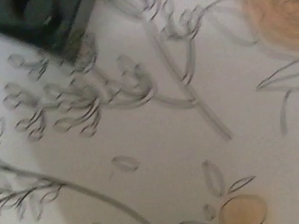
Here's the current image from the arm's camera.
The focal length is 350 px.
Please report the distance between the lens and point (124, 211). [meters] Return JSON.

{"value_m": 0.093}

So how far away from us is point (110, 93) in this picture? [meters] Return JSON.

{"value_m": 0.091}

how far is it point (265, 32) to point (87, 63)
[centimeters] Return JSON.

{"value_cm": 4.7}

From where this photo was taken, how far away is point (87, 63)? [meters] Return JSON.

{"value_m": 0.091}

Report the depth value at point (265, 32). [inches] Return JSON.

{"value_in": 3.7}

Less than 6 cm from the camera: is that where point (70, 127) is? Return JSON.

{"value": false}

